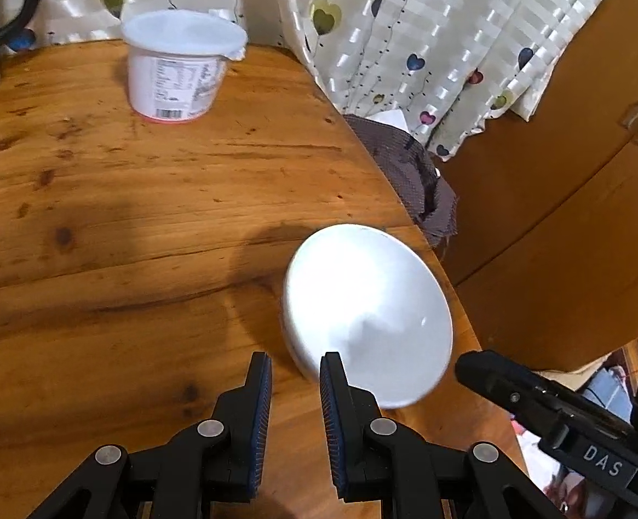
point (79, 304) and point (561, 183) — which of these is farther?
point (561, 183)

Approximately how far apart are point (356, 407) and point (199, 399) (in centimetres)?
12.5

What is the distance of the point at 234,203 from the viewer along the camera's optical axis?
0.860 ft

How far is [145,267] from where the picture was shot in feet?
0.66

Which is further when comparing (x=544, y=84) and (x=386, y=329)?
(x=544, y=84)

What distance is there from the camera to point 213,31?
248mm

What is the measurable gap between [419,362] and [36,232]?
0.898ft

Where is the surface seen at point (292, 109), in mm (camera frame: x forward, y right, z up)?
(377, -30, 180)

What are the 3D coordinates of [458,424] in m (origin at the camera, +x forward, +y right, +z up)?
(0.240, 0.120, -0.135)

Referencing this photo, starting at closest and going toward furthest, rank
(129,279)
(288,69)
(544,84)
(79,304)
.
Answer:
(79,304)
(129,279)
(288,69)
(544,84)

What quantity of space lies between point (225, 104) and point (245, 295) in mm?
230

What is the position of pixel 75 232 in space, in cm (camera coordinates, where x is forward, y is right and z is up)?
(19.0, -16.9, 2.2)

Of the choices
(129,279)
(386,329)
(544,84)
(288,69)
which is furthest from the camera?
(544,84)

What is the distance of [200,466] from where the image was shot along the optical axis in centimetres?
6.1

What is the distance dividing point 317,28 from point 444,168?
0.58 m

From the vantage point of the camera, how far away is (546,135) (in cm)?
67.8

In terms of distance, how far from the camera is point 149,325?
0.605 ft

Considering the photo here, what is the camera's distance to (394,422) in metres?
0.08

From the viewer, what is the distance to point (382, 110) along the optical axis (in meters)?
0.82

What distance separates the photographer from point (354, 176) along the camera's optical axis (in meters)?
0.35

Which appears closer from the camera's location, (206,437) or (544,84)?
(206,437)

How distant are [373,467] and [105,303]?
0.18 metres

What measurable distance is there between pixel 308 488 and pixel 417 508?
152 millimetres
